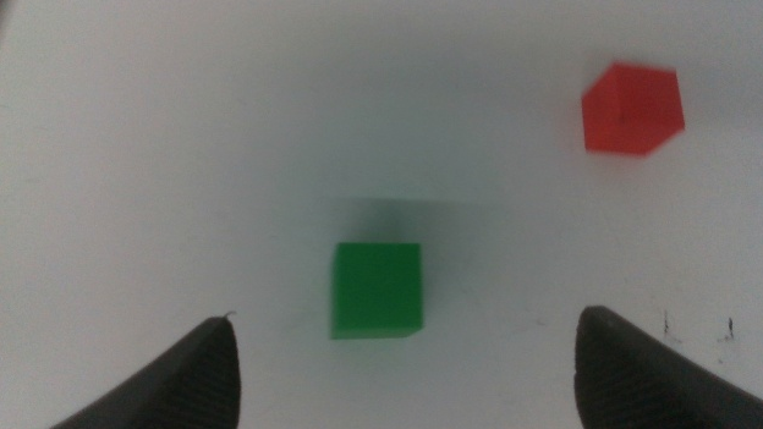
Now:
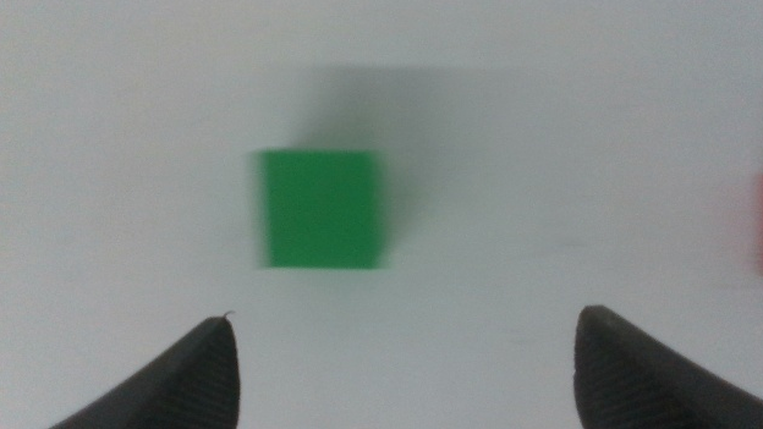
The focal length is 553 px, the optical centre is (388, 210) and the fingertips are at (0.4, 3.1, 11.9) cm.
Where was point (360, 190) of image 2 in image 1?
[407, 269]
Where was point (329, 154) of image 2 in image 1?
[385, 245]
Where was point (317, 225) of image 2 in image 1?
[375, 295]
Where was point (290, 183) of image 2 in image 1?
[356, 266]
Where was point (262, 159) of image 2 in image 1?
[337, 249]
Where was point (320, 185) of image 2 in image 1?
[378, 266]
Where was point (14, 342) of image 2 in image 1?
out of view
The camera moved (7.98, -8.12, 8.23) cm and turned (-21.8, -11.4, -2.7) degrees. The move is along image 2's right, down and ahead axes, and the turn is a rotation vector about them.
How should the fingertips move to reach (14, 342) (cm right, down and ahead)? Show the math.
In image 1: out of view, so can't triangulate
Depth by eye: about 28.3 cm
Right of the camera = (x - centre x) * depth / focal length = (14 - 388) * 28.3 / 553 = -19.1 cm
Down from the camera = (y - centre y) * depth / focal length = (342 - 210) * 28.3 / 553 = 6.8 cm
From the fingertips = (right, down, depth) - fingertips = (-19.1, 6.8, 28.3) - (0.4, 3.1, 11.9) = (-19.5, 3.7, 16.4) cm
Between the fingers? no
